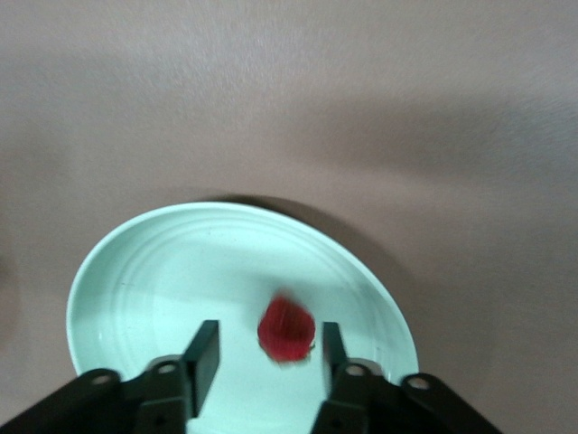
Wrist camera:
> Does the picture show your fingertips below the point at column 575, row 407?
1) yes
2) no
2
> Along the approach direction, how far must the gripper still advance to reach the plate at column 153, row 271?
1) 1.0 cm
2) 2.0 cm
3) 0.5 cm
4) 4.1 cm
4
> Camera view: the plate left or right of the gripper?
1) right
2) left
2
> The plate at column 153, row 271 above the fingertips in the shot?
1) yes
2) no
1
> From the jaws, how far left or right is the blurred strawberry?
0.8 cm to the right.
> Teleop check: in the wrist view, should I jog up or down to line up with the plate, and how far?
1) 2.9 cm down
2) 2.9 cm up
2
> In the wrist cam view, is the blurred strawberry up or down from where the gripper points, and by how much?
1.3 cm up.
